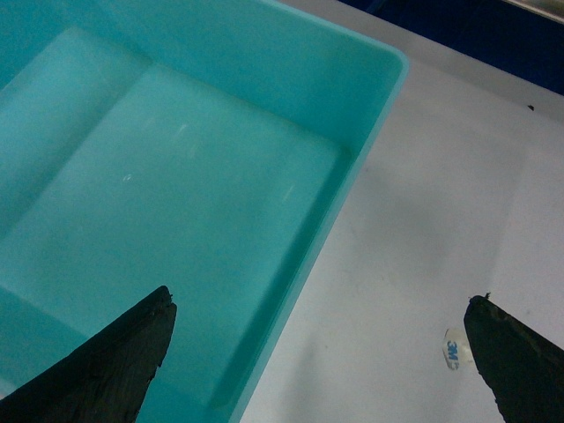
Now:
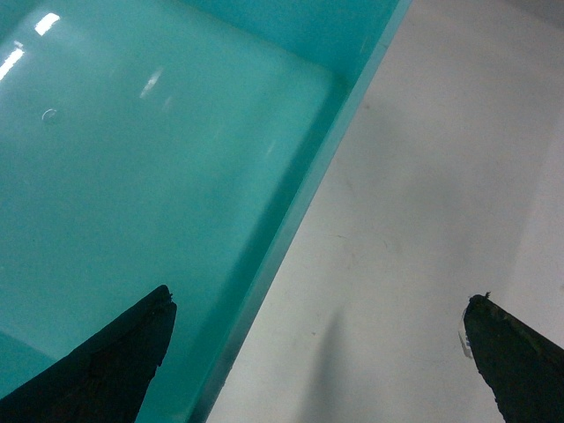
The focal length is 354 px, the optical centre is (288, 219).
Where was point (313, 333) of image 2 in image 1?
[326, 346]
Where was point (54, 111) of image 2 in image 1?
[131, 176]
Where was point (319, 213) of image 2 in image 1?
[330, 253]
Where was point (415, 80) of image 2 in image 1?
[404, 148]
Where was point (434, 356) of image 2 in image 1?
[423, 366]
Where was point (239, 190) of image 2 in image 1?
[268, 235]
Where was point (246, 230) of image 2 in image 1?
[274, 266]
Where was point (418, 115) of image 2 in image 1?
[406, 175]
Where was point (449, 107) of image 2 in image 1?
[432, 169]
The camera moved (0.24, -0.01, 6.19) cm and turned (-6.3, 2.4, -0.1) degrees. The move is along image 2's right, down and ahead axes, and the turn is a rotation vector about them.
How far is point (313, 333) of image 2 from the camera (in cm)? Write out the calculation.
In image 1: (326, 346)
Lens distortion: small
With the camera's turn undone = (326, 346) rotated by (6.3, -2.4, 0.1) degrees = (310, 303)
Parallax in y = 303 − 333 = -30 px
Pixels from centre = 303 − 219 = 84 px
Depth = (focal length × move down − pixels from centre × move ahead) / parallax = (354 × (-0.01) − 84 × 6.19) / (-30) = (-3.54 − 519.96) / (-30) = -523.5 / (-30) = 17.4 cm
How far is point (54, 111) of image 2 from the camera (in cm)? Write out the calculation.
In image 1: (131, 176)
Lens distortion: small
With the camera's turn undone = (131, 176) rotated by (6.3, -2.4, 0.1) degrees = (110, 134)
Parallax in x = 110 − 54 = 56 px
Pixels from centre = 110 − 288 = -178 px
Depth = (focal length × move right − pixels from centre × move ahead) / parallax = (354 × 0.24 − (-178) × 6.19) / 56 = (84.96 − (-1101.82)) / 56 = 1186.78 / 56 = 21.2 cm
